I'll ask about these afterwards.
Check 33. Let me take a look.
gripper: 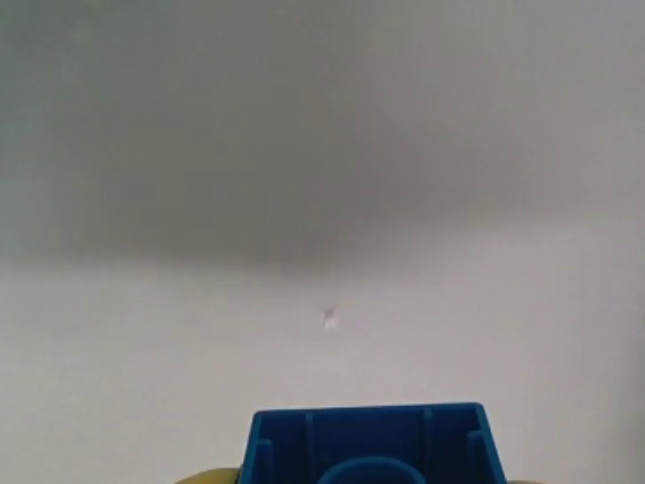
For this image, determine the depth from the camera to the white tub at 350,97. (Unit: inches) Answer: 5.1
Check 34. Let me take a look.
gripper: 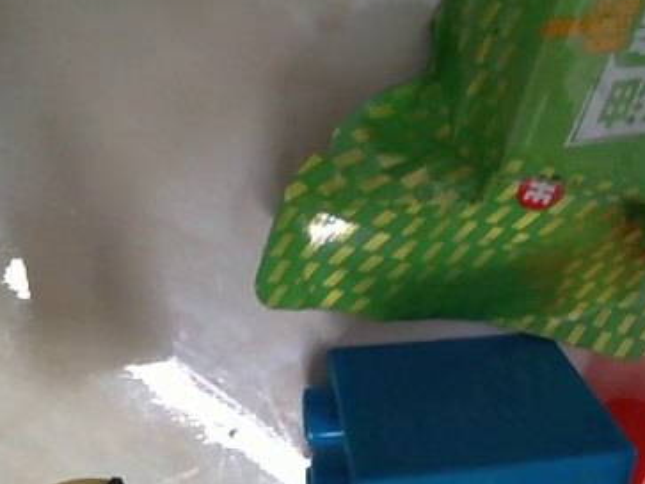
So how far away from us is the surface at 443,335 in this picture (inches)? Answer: 4.5
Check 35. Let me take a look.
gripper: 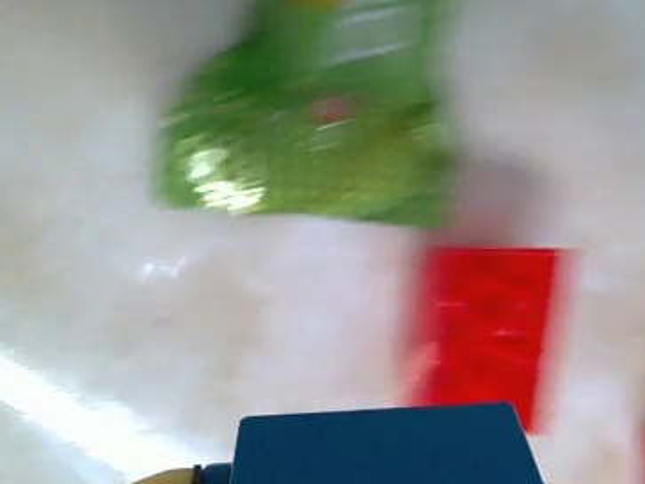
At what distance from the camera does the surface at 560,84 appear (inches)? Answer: 6.8
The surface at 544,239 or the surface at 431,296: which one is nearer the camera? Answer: surface at 431,296
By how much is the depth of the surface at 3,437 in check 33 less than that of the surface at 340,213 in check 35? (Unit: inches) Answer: 1.3
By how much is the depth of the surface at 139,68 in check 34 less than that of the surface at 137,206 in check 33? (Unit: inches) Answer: 1.3
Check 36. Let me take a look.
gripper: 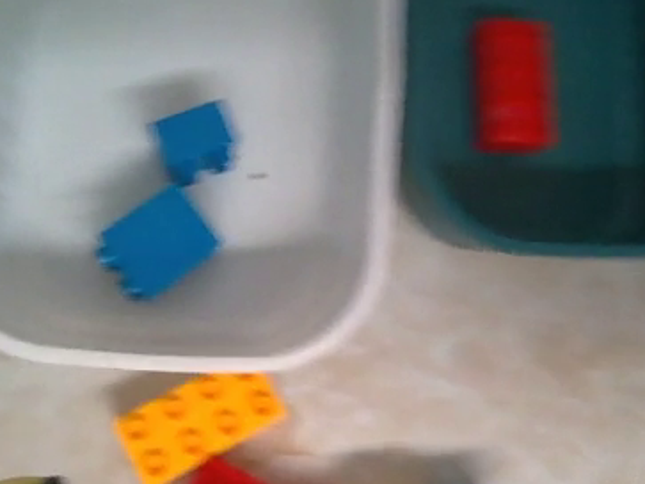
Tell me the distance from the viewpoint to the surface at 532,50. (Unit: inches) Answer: 13.5
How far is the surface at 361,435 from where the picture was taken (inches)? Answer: 12.6
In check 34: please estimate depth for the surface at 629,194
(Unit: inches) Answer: 3.5
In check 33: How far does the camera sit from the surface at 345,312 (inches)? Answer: 5.2
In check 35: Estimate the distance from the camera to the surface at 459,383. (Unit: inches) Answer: 6.4
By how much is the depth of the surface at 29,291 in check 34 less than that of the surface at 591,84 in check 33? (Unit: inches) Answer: 1.0
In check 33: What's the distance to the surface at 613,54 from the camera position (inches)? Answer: 5.1
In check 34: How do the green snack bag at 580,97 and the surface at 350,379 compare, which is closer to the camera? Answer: green snack bag at 580,97
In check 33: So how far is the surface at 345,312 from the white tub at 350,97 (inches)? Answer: 1.6
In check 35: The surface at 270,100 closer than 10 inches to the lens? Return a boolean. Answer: True
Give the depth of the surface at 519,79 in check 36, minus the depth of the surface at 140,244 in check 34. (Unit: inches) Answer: 9.3
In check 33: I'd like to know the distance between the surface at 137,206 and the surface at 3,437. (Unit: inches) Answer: 1.9
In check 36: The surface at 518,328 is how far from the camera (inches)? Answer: 13.5
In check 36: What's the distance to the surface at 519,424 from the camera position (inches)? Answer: 13.2
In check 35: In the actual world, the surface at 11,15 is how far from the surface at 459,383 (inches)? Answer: 4.9
